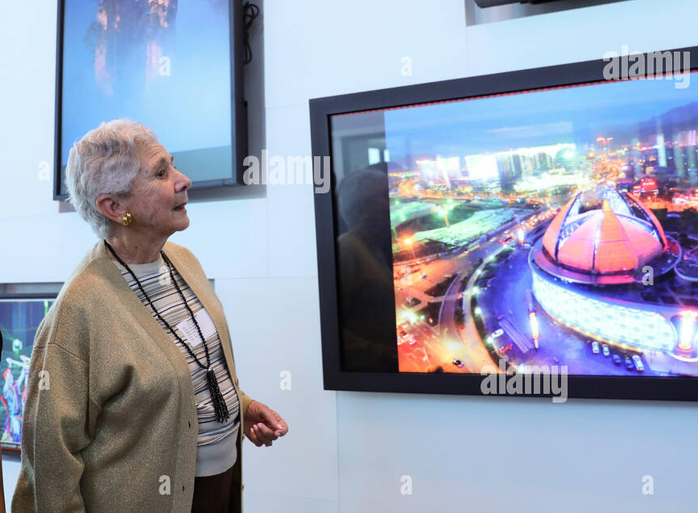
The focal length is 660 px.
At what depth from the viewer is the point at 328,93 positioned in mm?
2377

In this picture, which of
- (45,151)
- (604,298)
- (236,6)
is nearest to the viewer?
(604,298)

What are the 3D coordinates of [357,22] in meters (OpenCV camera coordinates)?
(0.03, -0.86, 2.36)

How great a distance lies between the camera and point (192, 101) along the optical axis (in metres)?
2.51

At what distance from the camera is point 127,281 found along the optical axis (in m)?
1.61

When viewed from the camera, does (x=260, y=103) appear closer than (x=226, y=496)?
No

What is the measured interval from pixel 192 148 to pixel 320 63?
596 millimetres

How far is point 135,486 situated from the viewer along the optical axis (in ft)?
4.81

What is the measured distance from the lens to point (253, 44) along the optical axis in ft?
8.29

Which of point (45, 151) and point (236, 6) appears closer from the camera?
point (236, 6)

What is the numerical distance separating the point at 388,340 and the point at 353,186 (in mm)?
525

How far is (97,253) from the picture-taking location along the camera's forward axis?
1608 millimetres

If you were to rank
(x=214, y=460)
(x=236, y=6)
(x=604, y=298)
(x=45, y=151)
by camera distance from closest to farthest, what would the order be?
(x=214, y=460), (x=604, y=298), (x=236, y=6), (x=45, y=151)

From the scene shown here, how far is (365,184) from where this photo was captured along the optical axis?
2.23 m

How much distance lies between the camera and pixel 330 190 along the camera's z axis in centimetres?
226

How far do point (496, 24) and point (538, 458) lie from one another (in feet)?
4.53

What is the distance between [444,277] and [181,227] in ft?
2.90

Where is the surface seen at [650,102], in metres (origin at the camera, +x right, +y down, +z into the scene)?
(0.85, -0.44, 1.94)

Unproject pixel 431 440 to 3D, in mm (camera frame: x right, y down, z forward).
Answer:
(260, 592, 2214)

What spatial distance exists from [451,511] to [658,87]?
1.42 meters

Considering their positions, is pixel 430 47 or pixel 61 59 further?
pixel 61 59

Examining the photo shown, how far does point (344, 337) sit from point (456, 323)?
38 cm

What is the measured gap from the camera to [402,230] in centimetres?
218
